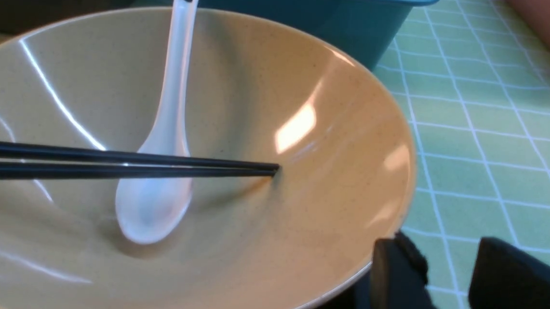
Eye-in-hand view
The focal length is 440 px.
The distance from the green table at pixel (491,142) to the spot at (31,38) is 13.2 inches.
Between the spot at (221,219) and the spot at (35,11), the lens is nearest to the spot at (221,219).
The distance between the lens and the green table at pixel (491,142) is 14.0 inches.
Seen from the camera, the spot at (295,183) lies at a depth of 9.7 inches.
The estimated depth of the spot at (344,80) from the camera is 9.6 inches.
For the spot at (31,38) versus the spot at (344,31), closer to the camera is the spot at (31,38).
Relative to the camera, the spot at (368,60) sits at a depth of 15.0 inches.
